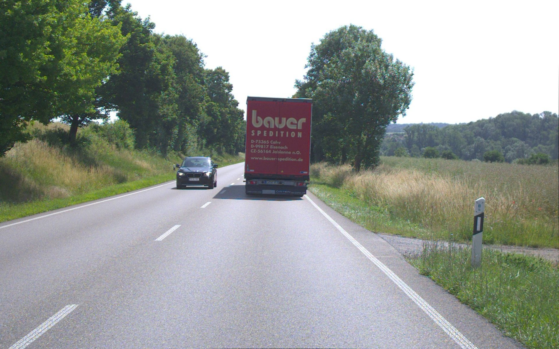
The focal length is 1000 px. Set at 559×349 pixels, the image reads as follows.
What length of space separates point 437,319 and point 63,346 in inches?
141

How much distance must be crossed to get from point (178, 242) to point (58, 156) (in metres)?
31.0

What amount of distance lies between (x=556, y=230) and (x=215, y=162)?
30235 mm

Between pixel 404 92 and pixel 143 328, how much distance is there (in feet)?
168

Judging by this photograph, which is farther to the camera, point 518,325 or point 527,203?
point 527,203

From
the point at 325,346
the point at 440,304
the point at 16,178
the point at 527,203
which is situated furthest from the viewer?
the point at 16,178

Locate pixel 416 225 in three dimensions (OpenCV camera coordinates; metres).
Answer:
(3.34, 1.30, 23.98)

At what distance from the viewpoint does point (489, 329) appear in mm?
9055

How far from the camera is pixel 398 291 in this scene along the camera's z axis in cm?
1146

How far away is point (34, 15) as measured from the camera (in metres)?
29.0

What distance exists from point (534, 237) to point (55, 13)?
15807 millimetres

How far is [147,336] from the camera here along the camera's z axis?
8.47 meters

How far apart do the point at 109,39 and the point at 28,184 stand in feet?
22.0

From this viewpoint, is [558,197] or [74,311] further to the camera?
[558,197]

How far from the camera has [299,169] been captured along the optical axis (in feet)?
126

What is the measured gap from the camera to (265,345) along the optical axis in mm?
8243

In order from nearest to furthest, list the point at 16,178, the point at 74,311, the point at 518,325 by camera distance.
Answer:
the point at 518,325 → the point at 74,311 → the point at 16,178

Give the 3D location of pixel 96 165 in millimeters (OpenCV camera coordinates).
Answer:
(-9221, -259, 50850)

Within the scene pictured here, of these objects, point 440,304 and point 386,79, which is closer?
point 440,304

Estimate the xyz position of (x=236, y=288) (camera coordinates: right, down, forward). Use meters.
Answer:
(-0.48, 1.36, 11.65)

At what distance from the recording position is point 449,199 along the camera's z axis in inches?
1001

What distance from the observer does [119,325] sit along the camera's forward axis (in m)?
9.01

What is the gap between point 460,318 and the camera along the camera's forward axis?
965cm
